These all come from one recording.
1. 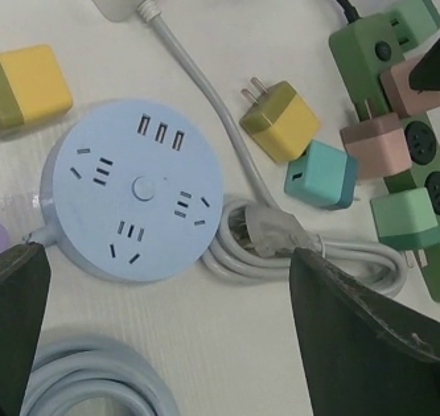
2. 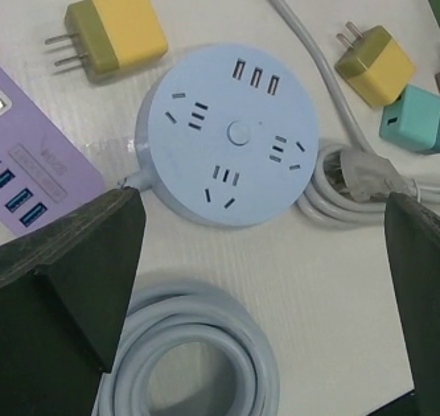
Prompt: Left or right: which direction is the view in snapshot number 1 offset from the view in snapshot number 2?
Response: Right

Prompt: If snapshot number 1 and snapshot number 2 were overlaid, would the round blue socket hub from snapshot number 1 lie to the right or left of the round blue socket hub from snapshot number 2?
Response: Left

